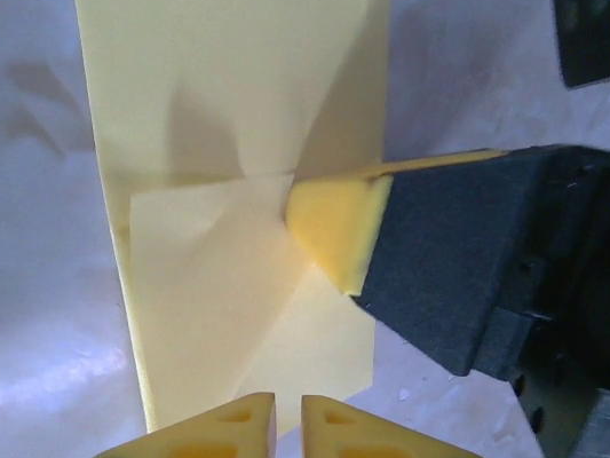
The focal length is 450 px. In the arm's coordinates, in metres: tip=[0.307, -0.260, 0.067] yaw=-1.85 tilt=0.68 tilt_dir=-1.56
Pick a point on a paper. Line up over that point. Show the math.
Paper: at (232, 76)
Where the gripper would land: (181, 329)
Error right in the picture ≈ 0.018 m
Error up in the picture ≈ 0.071 m
Picture right, in the arm's axes = (cos(yaw), sin(yaw)) = (cos(-1.85), sin(-1.85)) = (-0.276, -0.961)
Picture up, in the arm's axes = (-sin(yaw), cos(yaw)) = (0.961, -0.276)
Move = error right × picture right + error up × picture up = 0.018 × (-0.276, -0.961) + 0.071 × (0.961, -0.276) = (0.063, -0.037) m
Target = tip + move = (0.307, -0.260) + (0.063, -0.037) = (0.370, -0.297) m
Length of the move = √(0.063² + (-0.037)²) = 0.073 m
Lined up to begin with (within 0.02 m)? 0.073 ≥ 0.02, so no
